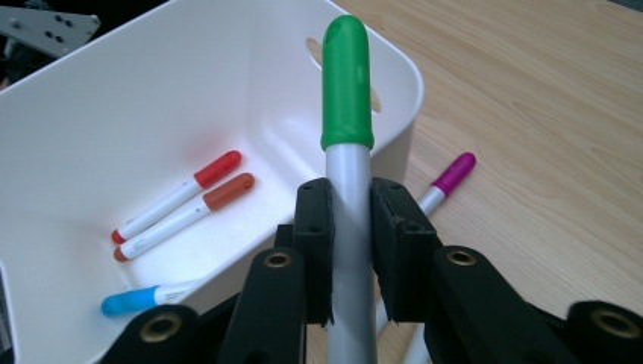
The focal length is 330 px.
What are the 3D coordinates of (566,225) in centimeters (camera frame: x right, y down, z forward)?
(19.0, 3.3, 25.3)

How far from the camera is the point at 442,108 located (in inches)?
12.69

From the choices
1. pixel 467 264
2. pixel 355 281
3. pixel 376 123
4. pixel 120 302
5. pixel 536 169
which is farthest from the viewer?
pixel 536 169

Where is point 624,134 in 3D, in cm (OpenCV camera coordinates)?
(26.1, -4.1, 28.2)

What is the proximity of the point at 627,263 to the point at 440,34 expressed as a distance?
0.908 feet

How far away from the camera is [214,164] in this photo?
1.002ft

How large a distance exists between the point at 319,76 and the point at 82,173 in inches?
7.78

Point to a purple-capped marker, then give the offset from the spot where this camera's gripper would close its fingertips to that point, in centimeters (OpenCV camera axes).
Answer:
(446,181), offset (9.4, -0.7, 15.7)

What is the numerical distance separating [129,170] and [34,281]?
0.329 ft

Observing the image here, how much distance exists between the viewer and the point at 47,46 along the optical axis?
0.264 metres

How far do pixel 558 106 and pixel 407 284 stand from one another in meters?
0.321

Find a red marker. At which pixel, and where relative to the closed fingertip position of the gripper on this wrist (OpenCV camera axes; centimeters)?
[178,196], offset (-13.8, 0.7, 18.6)

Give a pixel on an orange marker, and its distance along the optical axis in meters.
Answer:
(185, 217), 0.288 meters

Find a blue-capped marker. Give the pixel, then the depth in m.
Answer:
(143, 298), 0.250 m

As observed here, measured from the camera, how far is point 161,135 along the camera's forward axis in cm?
27.4

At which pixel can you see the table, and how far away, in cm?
(546, 114), 30.2 cm

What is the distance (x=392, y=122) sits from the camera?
0.661 feet

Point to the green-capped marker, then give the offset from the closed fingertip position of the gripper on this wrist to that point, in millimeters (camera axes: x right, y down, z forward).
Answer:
(349, 228), offset (-1, 6, -23)

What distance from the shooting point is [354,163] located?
9.3 cm

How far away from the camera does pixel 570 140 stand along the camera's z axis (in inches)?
11.27

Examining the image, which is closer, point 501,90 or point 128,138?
point 128,138

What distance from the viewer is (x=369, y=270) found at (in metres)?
0.089

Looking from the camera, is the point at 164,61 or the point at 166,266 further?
the point at 166,266
